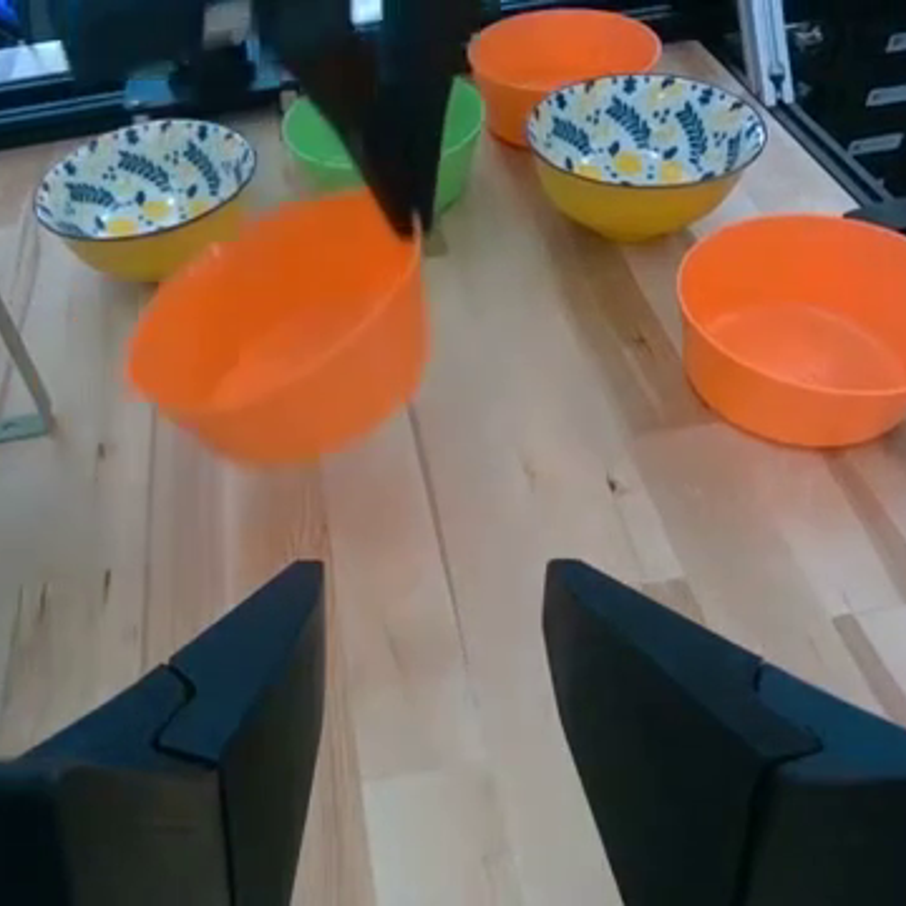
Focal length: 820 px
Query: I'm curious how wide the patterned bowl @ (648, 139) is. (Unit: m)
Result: 0.118 m
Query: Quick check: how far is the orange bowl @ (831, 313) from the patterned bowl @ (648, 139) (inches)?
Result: 5.9 in
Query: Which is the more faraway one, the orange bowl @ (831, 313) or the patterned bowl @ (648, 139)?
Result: the patterned bowl
